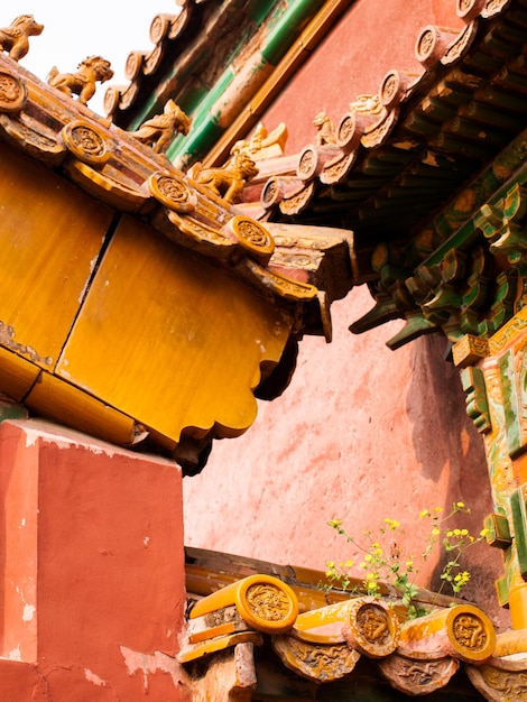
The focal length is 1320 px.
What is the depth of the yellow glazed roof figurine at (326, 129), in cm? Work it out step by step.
Edges: (321, 112), (328, 144)
Real size ≈ 13.9 cm
Apparent size = √((328 - 321)² + (144 - 112)²) = 33 px
Distance from the camera = focal length · real size / apparent size = 1320 · 13.9 / 33 = 556.0 cm
